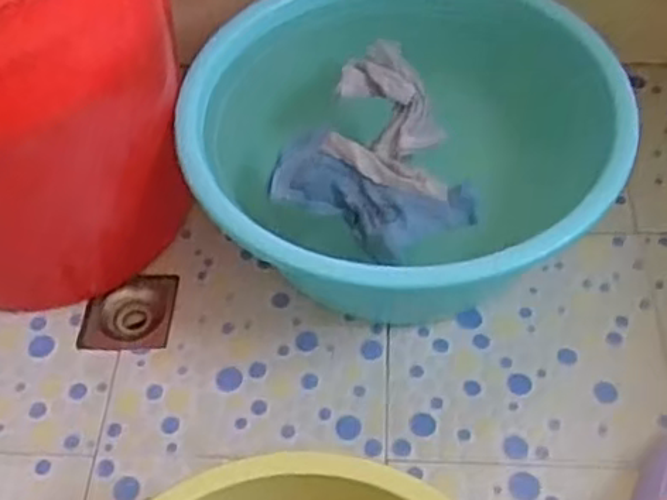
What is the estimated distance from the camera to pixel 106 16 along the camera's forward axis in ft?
2.331

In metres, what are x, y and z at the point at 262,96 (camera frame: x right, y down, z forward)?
(-0.080, -0.172, 0.942)

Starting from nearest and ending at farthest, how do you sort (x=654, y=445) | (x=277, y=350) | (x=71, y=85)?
(x=71, y=85) → (x=654, y=445) → (x=277, y=350)

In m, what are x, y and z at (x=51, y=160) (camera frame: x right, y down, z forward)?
(-0.258, -0.082, 0.770)

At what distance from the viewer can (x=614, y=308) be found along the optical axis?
925 mm

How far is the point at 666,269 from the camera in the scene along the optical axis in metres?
0.947

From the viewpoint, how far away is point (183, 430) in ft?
2.866

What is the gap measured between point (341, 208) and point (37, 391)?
0.389 meters

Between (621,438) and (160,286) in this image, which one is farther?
(160,286)

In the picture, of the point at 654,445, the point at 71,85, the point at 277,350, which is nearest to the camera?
the point at 71,85

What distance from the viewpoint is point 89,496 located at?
2.733ft

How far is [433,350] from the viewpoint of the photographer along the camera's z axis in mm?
912

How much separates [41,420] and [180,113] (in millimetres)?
356

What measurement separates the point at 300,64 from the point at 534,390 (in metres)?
0.446

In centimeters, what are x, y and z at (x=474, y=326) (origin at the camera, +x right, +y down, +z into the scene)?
(15.6, 8.6, 93.0)

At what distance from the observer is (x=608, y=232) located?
992 millimetres

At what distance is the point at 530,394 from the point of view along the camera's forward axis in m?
0.873

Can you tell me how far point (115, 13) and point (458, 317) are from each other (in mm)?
481

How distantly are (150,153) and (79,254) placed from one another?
0.137m

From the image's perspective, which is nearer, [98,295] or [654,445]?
[654,445]

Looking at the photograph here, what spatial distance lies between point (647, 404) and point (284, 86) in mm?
519

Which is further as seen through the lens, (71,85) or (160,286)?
(160,286)

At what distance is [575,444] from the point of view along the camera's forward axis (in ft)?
2.743
